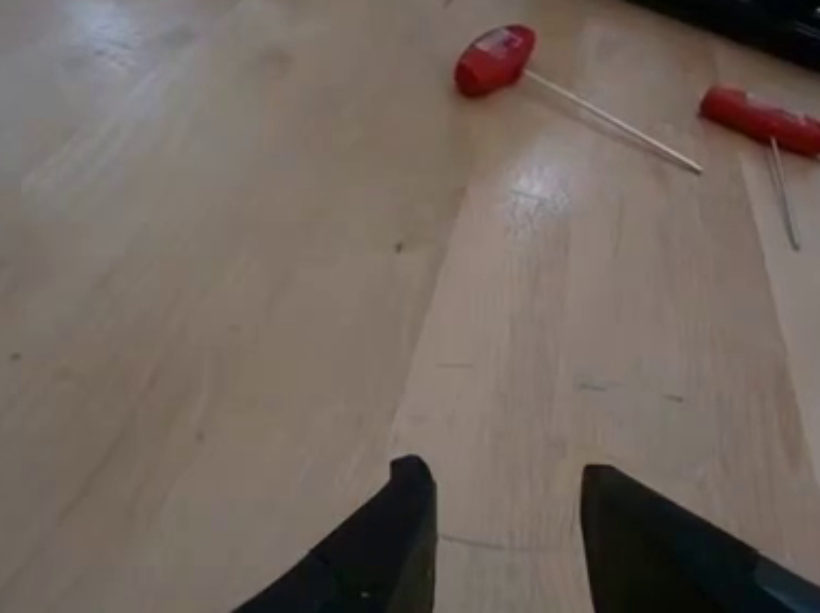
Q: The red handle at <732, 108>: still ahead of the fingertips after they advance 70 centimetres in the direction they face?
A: no
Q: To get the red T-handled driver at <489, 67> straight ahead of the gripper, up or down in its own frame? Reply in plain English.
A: In the end effector's frame, the vertical direction toward the red T-handled driver at <489, 67> is up.
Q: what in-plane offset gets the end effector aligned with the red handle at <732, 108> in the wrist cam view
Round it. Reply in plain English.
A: Approximately 15 centimetres to the right and 6 centimetres up.
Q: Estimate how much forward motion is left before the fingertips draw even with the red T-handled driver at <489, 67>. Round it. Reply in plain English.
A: It's 25 centimetres.
